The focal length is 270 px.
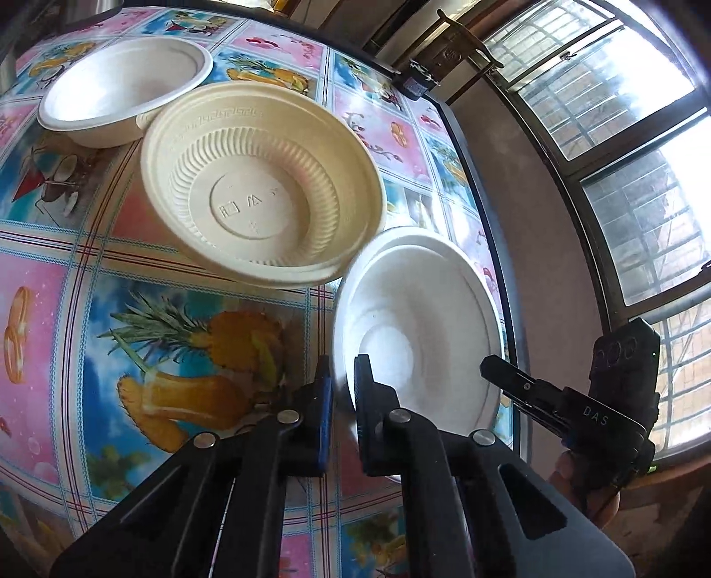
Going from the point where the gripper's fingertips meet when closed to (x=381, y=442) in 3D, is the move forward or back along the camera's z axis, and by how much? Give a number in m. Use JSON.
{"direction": "back", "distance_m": 0.059}

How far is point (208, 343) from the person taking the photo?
12.9 centimetres

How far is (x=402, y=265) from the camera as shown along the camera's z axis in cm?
16.4

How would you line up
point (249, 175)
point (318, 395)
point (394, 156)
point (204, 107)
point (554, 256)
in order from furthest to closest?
point (554, 256)
point (394, 156)
point (249, 175)
point (204, 107)
point (318, 395)

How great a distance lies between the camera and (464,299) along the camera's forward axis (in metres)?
0.19

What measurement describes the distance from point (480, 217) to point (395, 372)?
0.918ft

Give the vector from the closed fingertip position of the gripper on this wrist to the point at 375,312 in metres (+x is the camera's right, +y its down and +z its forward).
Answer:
(0.021, -0.022, 0.037)

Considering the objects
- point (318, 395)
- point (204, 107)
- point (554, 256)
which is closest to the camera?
point (318, 395)

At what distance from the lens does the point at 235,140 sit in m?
0.16

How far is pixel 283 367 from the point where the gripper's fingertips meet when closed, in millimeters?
37

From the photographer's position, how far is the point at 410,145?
12.10 inches

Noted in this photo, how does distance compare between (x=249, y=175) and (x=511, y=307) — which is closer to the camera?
(x=249, y=175)

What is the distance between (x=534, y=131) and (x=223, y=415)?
1.46 m

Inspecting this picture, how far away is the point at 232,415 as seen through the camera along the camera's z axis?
125mm

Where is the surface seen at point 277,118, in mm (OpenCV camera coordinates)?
(-44, -121, 160)

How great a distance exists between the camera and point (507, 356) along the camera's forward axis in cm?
26.9

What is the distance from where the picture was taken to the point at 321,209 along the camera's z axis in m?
0.18

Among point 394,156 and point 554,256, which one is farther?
point 554,256

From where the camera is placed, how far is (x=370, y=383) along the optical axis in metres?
0.10

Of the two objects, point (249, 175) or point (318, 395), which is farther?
point (249, 175)

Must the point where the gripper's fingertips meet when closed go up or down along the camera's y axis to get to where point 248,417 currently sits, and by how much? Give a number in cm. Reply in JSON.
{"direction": "down", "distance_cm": 3.2}

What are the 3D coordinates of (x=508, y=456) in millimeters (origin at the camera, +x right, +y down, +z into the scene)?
(46, 45, 55)

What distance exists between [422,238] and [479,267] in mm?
165

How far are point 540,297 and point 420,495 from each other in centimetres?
112.1

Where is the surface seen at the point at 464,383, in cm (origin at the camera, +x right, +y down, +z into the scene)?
(8.9, 6.7, 17.7)

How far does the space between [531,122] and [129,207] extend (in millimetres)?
1489

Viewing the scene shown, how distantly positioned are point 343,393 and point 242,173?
0.15 m
